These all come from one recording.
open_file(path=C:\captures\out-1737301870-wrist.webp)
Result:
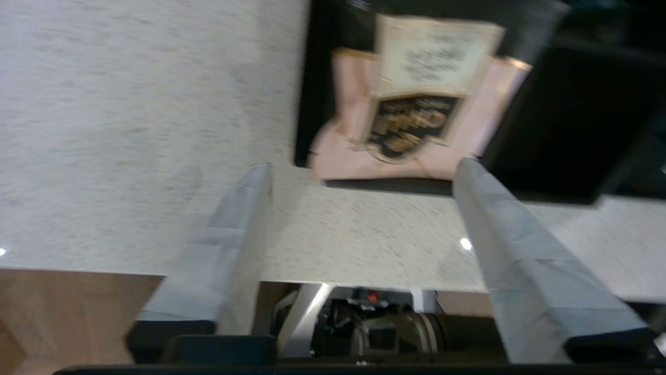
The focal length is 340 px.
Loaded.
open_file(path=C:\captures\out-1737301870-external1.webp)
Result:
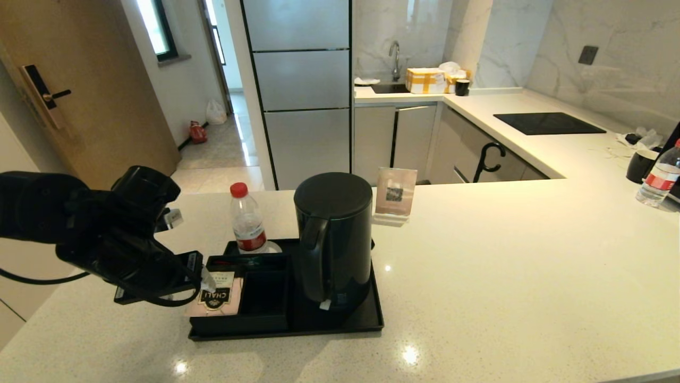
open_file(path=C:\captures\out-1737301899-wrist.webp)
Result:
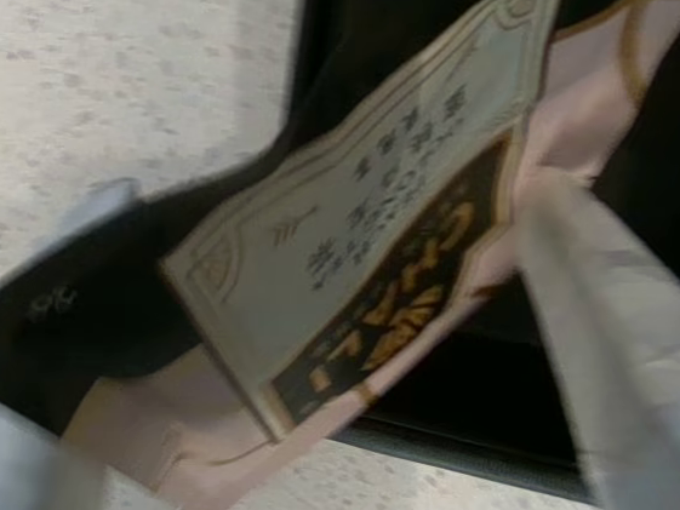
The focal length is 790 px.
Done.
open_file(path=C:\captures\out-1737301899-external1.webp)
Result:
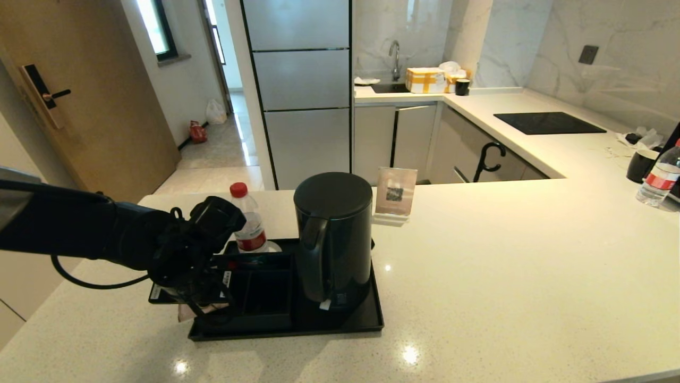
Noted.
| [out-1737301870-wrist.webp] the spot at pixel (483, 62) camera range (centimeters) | 13.2 |
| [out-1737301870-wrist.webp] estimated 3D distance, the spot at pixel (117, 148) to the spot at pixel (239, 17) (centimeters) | 11.4 |
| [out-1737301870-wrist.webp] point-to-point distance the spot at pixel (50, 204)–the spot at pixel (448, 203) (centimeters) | 28.1 |
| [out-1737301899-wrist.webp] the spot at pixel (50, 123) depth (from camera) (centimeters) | 20.5 |
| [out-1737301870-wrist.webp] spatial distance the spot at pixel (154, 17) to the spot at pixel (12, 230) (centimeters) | 17.7 |
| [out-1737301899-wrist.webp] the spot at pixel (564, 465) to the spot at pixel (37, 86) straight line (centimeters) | 16.3 |
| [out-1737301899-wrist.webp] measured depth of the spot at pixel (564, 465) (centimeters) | 19.3 |
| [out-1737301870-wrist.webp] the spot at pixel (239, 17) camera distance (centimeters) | 19.7 |
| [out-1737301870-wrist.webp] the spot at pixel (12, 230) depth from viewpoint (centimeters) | 23.1 |
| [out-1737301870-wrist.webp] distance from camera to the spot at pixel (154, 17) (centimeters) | 19.3 |
